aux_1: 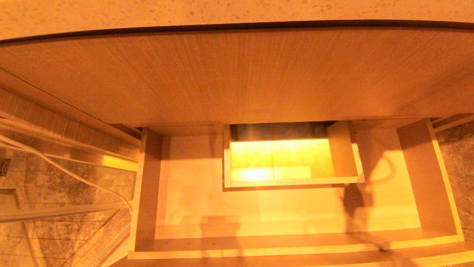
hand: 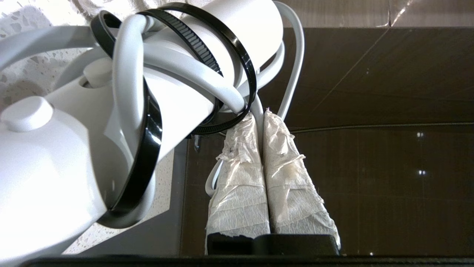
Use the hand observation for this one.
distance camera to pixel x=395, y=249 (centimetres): 105.6
